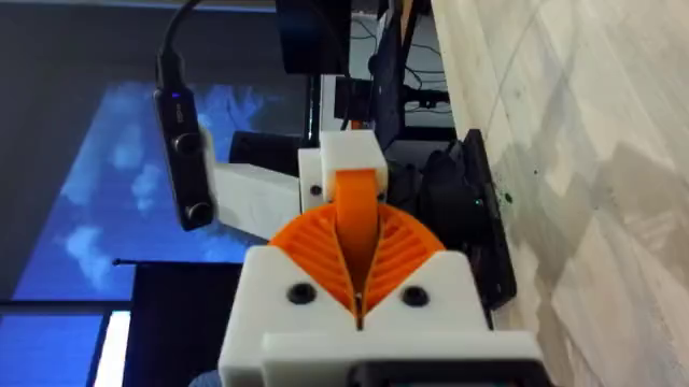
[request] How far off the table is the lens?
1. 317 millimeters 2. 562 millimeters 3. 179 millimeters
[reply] 3
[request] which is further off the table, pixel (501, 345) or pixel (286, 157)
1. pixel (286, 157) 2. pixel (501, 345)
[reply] 1
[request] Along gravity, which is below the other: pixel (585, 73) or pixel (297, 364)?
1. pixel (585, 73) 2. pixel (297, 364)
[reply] 1
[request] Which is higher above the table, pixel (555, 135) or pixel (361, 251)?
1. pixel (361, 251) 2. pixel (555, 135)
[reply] 1
